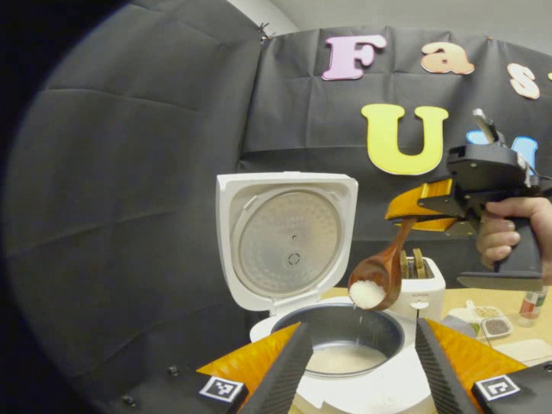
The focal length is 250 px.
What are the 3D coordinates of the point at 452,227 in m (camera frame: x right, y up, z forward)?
(0.198, -0.026, 0.221)

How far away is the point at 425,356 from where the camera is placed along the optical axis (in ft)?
0.29

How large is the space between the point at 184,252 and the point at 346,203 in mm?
662

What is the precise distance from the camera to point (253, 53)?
103.1cm

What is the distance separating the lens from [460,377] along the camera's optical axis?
0.05 metres

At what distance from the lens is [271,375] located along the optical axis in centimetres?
8.2

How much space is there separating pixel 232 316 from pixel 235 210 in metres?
0.88

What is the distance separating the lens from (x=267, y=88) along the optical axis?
1.05m

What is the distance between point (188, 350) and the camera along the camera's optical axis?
30.94 inches

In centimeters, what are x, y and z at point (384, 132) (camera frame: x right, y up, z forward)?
(41.4, 35.2, 86.6)

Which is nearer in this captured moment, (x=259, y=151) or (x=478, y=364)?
(x=478, y=364)

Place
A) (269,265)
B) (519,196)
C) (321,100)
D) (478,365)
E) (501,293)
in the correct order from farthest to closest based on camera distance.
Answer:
(321,100)
(501,293)
(269,265)
(519,196)
(478,365)

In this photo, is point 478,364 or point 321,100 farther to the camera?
point 321,100

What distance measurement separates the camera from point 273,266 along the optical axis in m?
0.41

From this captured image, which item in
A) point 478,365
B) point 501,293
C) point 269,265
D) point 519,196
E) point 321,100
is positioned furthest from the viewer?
point 321,100

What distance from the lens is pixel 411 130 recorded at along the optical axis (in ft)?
2.73

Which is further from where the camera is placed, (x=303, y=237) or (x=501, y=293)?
(x=501, y=293)

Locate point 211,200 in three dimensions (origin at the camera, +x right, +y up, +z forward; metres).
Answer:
(-0.263, 0.029, 0.961)

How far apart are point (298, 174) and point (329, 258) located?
0.691 ft

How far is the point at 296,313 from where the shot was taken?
41.2 centimetres

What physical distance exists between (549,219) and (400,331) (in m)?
0.31

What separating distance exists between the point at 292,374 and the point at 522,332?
2.231 ft

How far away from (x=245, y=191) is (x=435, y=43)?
1.21 metres
